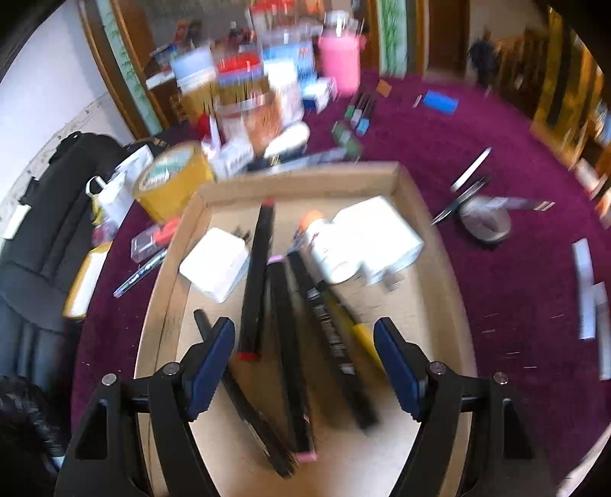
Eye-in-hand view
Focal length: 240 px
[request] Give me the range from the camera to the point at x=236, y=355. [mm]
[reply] 154
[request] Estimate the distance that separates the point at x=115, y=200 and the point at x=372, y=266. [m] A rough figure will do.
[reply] 0.81
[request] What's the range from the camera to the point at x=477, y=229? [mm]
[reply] 174
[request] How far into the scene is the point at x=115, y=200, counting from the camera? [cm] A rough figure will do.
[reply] 57
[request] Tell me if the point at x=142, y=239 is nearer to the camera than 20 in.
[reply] yes
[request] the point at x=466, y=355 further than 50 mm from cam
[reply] yes
